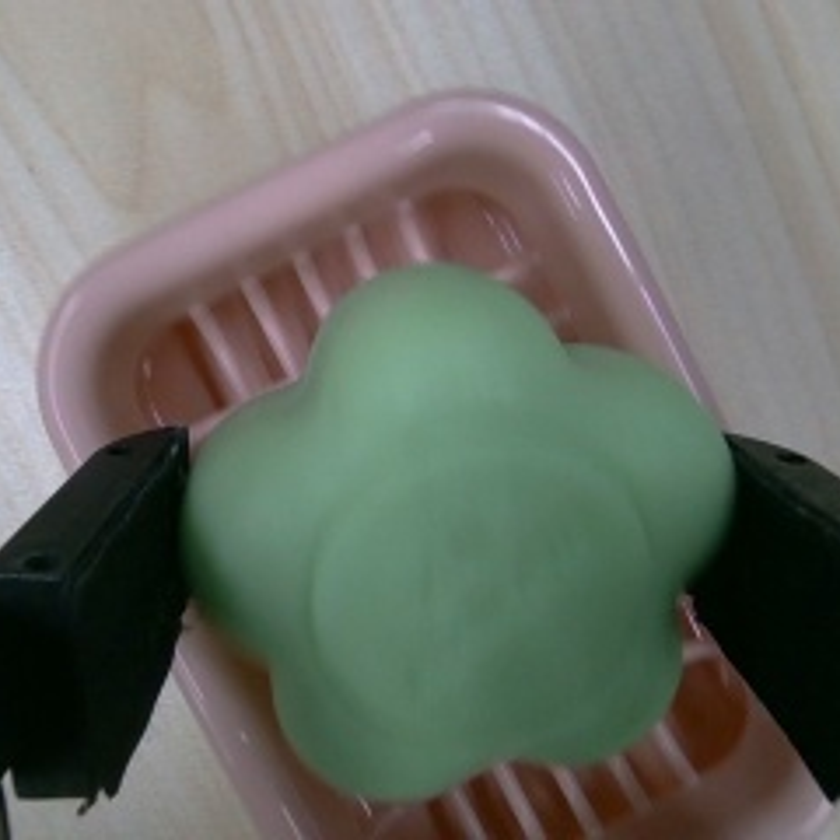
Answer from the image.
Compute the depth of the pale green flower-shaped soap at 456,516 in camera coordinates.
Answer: 6.5 cm
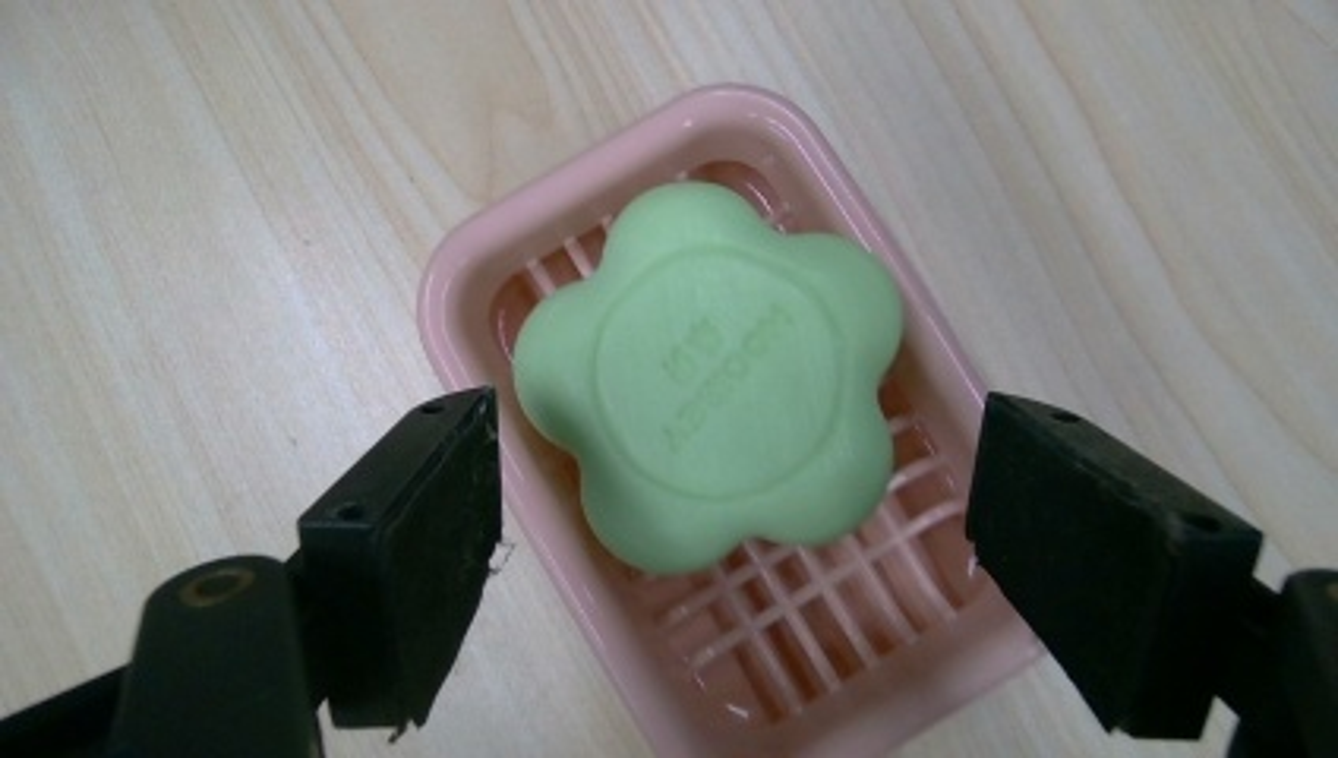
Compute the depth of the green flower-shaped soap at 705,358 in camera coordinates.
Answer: 10.5 cm
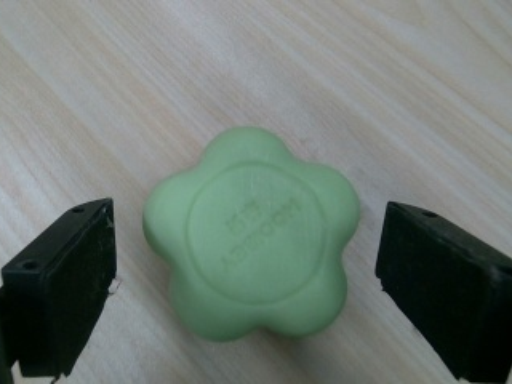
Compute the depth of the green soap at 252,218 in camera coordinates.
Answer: 9.7 cm
